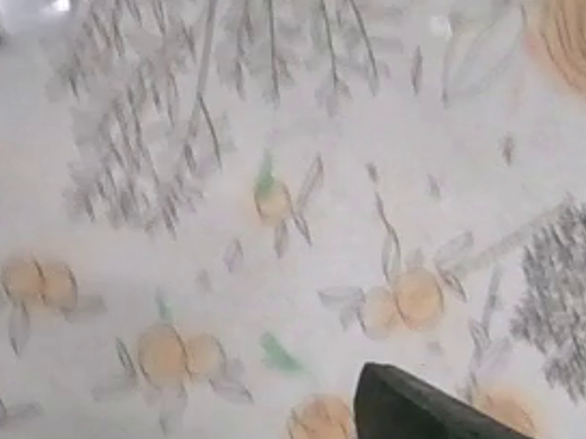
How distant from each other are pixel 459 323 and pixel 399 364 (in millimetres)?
17

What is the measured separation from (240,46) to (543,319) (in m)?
0.097

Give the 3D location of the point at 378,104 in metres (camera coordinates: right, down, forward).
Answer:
(0.017, -0.025, 0.215)

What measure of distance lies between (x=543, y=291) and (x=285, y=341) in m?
0.062

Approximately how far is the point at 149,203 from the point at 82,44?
0.123ft

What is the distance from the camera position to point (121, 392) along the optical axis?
210 millimetres

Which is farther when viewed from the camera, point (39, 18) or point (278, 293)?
point (278, 293)

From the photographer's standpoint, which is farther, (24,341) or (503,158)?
(503,158)

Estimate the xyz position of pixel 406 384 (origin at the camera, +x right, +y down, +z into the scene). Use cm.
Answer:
(1.5, 2.3, 13.6)

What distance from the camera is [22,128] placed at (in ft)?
0.641

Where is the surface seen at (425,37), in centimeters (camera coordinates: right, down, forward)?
(2.7, -4.0, 21.5)

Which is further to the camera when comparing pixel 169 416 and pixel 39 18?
pixel 169 416

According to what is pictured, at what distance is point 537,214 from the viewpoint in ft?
0.753

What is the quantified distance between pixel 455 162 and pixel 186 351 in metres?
0.074

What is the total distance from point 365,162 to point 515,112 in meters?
0.036

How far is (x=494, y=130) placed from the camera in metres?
0.223

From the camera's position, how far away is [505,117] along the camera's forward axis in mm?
223

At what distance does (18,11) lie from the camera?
0.191m

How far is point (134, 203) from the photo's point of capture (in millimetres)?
204

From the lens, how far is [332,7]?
20.9cm

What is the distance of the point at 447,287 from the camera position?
227 millimetres
